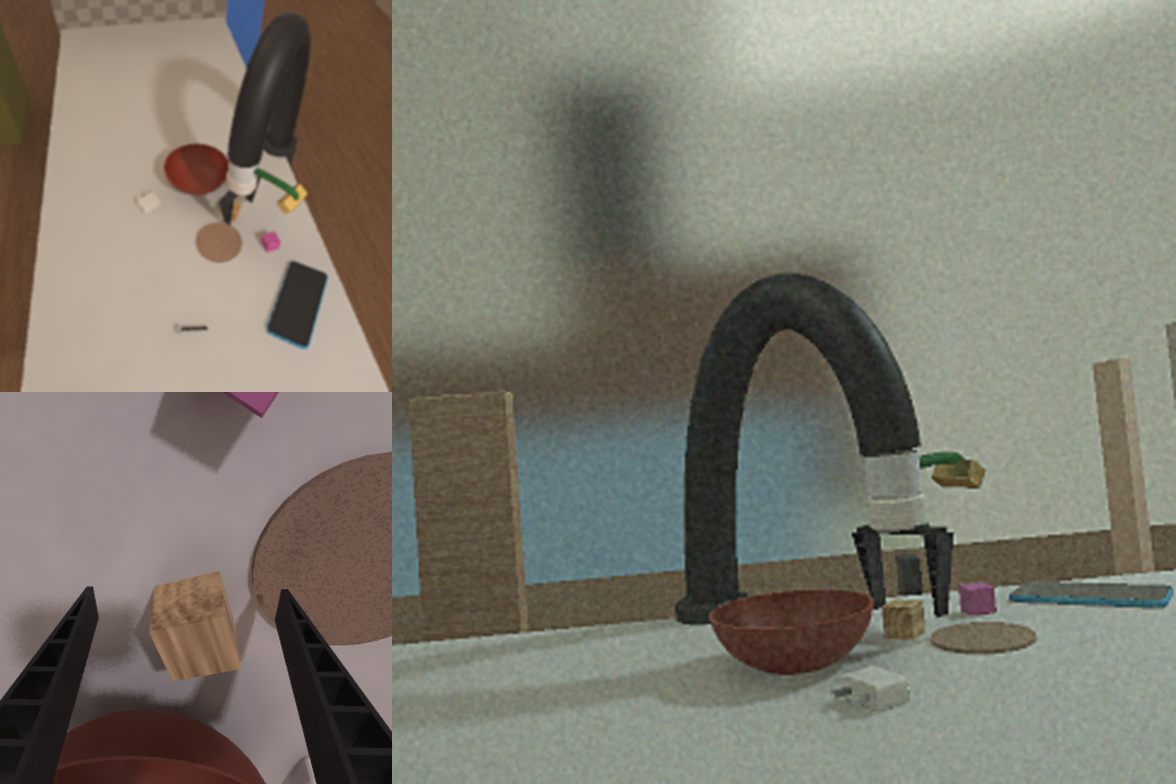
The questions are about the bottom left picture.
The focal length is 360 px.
The distance separating the coaster at 373,545 from the fingertips is 8.1 centimeters.
The left-right offset of the bowl at 156,776 with respect to the end effector is 2.0 centimeters to the left.
The forward offset of the bowl at 156,776 from the gripper's fingertips along the gripper's pointing direction is 0.9 centimeters.
